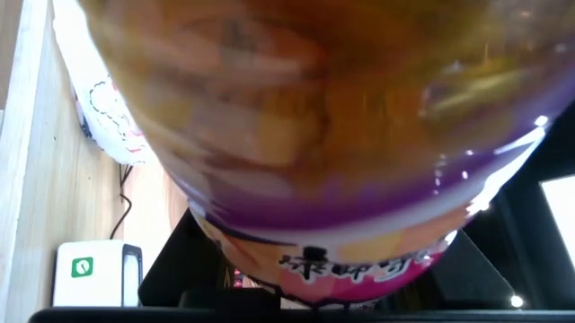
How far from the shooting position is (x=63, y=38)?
305mm

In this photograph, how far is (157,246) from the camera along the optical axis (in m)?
0.65

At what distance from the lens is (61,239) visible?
0.32 meters

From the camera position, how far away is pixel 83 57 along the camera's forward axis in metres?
0.33

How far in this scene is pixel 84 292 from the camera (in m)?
0.26
